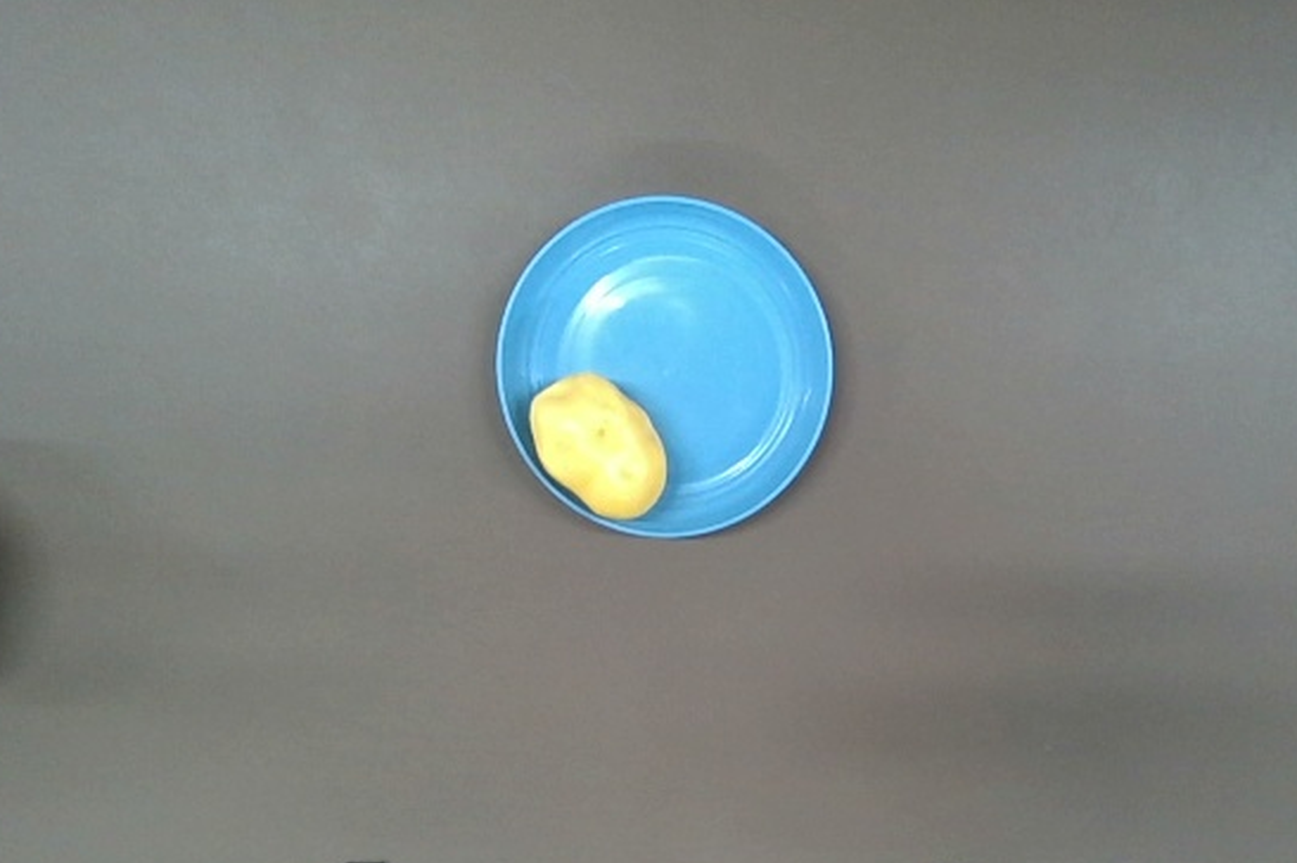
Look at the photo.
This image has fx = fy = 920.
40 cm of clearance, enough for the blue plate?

Yes.

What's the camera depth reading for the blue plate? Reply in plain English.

The blue plate sits 55.5 cm from the camera.

